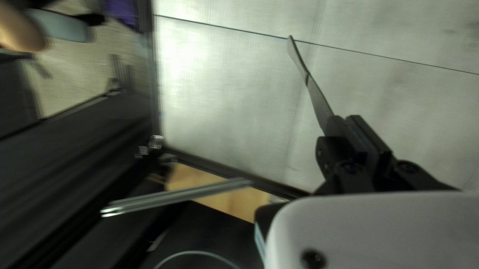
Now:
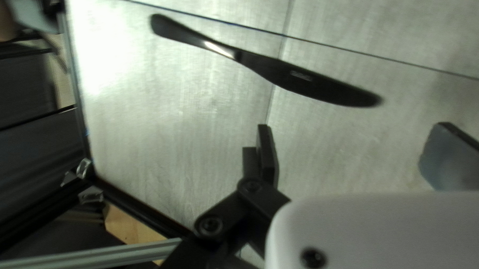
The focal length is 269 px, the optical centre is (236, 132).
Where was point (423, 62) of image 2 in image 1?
[380, 52]
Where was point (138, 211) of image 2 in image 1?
[205, 165]
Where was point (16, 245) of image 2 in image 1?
[128, 195]
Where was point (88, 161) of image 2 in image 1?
[159, 137]
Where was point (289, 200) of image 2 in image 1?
on the gripper
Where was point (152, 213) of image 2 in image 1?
[215, 164]
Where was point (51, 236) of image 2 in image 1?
[141, 192]
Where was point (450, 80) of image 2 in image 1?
[392, 60]
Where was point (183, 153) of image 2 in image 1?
[244, 117]
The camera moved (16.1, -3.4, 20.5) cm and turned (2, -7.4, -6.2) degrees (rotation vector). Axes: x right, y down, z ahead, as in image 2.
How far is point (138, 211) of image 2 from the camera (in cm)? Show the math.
Match in image 1: (205, 165)
Lens distortion: small
With the camera's turn undone = (205, 165) rotated by (-2, 7.4, 6.2) degrees = (236, 173)
Disparity in x = 236 - 138 = 98 px
Pixels from centre = 236 - 236 = 0 px
Depth = (focal length * move right - pixels from centre * move ahead) / disparity = (269 * 16.1 - 0 * 20.5) / 98 = (4330.9 - 0) / 98 = 4330.9 / 98 = 44.2 cm
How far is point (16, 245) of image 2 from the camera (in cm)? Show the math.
Match in image 1: (128, 195)
Lens distortion: small
With the camera's turn undone = (128, 195) rotated by (-2, 7.4, 6.2) degrees = (159, 192)
Disparity in x = 159 - 16 = 143 px
Pixels from centre = 159 - 236 = -77 px
Depth = (focal length * move right - pixels from centre * move ahead) / disparity = (269 * 16.1 - (-77) * 20.5) / 143 = (4330.9 - (-1578.5)) / 143 = 5909.4 / 143 = 41.3 cm
